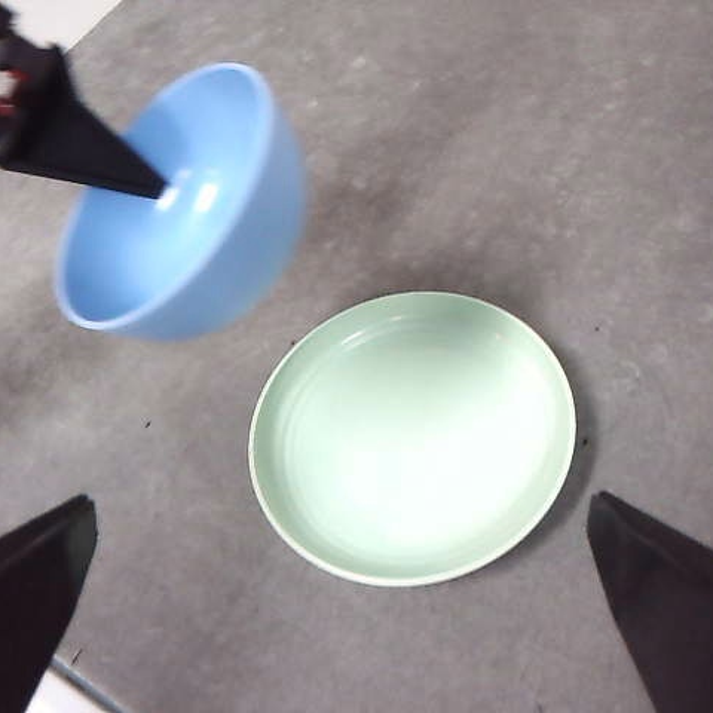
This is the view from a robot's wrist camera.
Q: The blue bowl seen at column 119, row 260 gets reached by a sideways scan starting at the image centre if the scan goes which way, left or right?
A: left
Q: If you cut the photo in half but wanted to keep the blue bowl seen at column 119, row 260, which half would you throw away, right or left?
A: right
